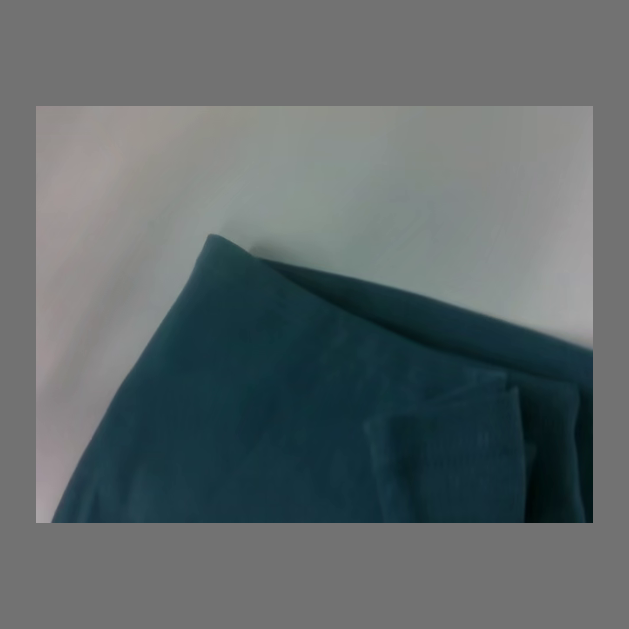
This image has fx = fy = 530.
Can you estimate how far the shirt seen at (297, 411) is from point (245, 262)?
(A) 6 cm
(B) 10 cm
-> (B)
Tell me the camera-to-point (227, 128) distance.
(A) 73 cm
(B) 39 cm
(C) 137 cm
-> (B)
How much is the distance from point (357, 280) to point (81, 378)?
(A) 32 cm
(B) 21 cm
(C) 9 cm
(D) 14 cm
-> (B)
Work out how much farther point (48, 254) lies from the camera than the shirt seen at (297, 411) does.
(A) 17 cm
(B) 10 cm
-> (A)
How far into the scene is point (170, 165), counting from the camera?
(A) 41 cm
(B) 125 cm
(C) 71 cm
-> (A)
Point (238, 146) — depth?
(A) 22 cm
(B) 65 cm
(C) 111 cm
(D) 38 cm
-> (D)
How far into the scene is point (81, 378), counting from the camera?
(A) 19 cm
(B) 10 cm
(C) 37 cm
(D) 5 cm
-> (C)
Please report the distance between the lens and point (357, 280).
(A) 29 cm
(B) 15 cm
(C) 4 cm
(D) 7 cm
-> (A)
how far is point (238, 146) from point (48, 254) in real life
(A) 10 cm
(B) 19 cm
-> (B)
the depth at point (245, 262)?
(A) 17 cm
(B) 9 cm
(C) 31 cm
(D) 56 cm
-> (C)
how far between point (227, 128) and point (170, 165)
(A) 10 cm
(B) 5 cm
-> (B)
